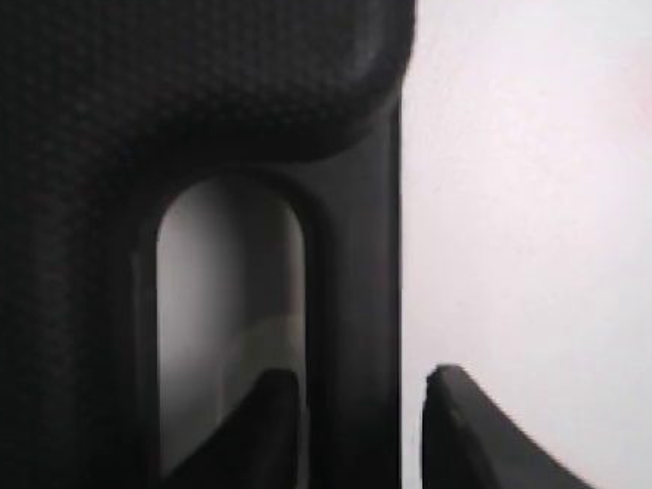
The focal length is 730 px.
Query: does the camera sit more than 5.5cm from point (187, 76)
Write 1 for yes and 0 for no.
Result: 1
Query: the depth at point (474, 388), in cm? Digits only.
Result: 10.7
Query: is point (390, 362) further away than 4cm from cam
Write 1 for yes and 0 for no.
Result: 1
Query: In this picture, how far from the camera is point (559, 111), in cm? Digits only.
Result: 13.8
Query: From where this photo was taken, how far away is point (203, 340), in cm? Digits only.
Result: 13.3
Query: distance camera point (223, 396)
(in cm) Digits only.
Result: 13.4
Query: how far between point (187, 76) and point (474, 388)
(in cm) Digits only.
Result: 6.1
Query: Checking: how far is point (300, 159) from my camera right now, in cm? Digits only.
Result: 9.5
